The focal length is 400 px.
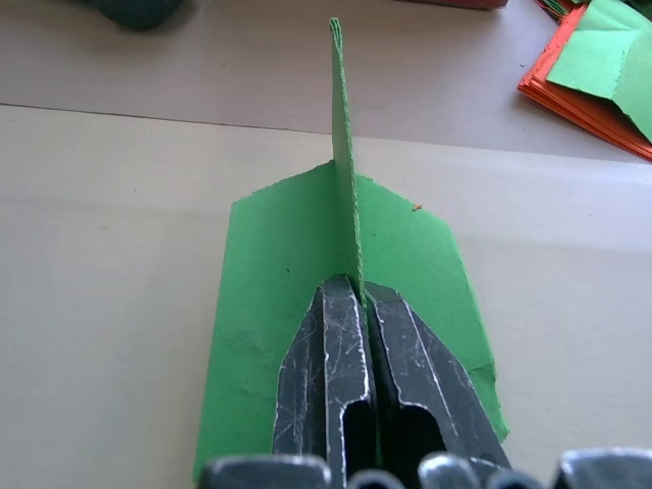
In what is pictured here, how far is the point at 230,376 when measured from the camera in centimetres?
10.1

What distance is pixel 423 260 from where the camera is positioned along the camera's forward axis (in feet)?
0.40

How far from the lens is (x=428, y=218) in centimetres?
13.2

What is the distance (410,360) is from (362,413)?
1.2cm

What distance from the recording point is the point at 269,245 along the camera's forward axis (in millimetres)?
122

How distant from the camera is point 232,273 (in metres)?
0.12

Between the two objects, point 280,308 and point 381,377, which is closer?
point 381,377

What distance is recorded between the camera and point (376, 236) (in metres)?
0.13

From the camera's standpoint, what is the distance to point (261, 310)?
4.25 inches

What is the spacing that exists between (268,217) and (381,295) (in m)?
0.06

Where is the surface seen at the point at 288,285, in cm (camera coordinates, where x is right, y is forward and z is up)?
(-1.1, 11.3, -1.2)

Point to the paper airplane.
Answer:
[346, 245]

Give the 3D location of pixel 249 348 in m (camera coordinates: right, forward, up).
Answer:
(-0.020, 0.105, -0.028)

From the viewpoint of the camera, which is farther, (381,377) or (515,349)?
(515,349)

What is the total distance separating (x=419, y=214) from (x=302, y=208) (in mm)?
39

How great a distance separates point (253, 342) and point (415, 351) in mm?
53

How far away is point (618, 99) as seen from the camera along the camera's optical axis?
0.593 feet
